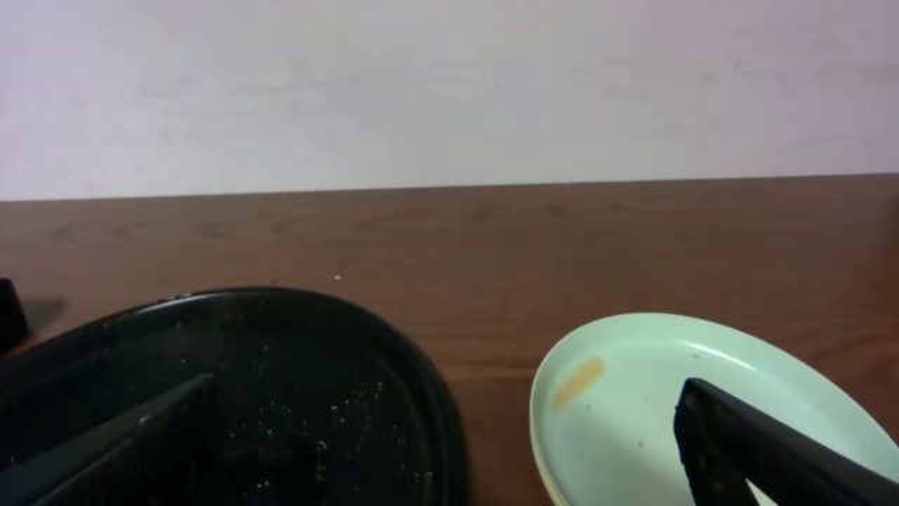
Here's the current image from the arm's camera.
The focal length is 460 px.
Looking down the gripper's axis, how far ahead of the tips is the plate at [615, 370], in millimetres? 172 millimetres
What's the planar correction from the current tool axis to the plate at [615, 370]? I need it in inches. right: 4.4 inches; down: 5.0 inches
